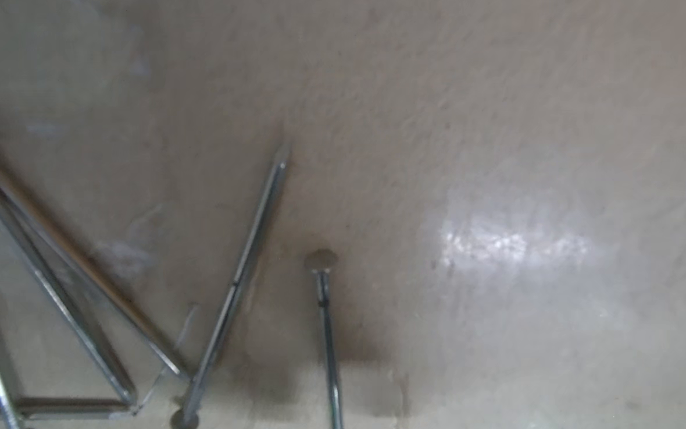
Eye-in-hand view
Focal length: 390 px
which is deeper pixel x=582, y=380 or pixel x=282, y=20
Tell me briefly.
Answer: Pixel x=582, y=380, I'd say.
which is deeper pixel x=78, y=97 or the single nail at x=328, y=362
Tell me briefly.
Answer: The single nail at x=328, y=362, I'd say.
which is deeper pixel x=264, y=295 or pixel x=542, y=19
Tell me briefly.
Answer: Pixel x=264, y=295, I'd say.
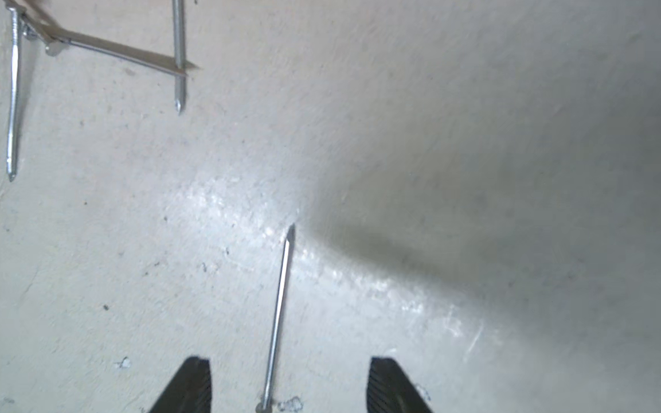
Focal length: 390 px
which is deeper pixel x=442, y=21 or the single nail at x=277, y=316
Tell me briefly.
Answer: The single nail at x=277, y=316, I'd say.
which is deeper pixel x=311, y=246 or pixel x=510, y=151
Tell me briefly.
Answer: Pixel x=311, y=246, I'd say.
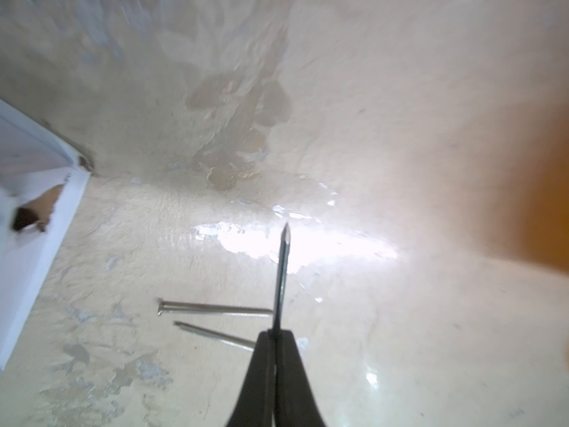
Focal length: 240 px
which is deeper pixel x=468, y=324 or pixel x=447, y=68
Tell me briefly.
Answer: Pixel x=468, y=324, I'd say.
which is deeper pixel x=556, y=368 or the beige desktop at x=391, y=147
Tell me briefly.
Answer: Pixel x=556, y=368, I'd say.
